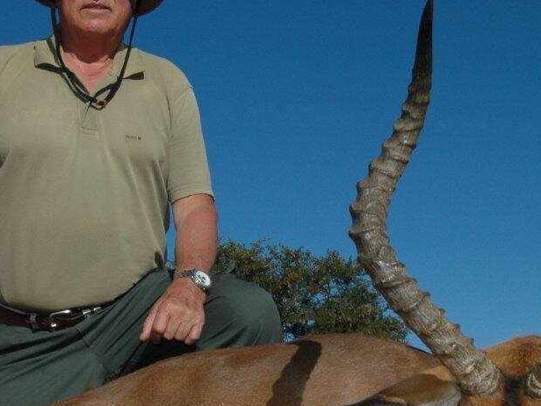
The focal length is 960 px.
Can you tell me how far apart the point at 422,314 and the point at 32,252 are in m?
2.95

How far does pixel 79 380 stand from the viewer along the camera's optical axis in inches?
245

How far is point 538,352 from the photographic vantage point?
13.8ft

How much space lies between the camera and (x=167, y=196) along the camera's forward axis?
22.0 ft

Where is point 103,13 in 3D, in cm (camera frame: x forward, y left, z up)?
(640, 111, 125)

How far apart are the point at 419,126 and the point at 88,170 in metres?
2.71

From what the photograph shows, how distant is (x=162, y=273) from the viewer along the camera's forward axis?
21.1 feet

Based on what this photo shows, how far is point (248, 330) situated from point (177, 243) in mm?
748

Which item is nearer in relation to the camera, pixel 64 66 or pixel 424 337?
pixel 424 337

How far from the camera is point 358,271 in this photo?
17195mm

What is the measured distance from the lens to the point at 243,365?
5169 millimetres

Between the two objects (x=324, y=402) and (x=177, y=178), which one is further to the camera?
(x=177, y=178)

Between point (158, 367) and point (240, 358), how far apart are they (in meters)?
0.48

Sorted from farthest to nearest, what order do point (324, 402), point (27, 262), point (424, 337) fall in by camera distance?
point (27, 262) → point (324, 402) → point (424, 337)

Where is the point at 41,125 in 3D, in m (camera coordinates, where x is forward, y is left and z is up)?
(6.17, 1.47, 0.50)

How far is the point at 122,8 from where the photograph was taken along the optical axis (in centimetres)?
654

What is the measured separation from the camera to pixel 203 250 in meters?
6.30

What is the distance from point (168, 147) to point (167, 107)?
28 centimetres

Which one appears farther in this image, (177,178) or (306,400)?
(177,178)

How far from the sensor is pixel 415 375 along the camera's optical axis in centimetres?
431

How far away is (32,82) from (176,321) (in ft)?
6.49

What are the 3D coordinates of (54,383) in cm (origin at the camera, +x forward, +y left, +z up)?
(617, 140, -117)

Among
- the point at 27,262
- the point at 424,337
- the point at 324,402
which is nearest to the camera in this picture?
the point at 424,337
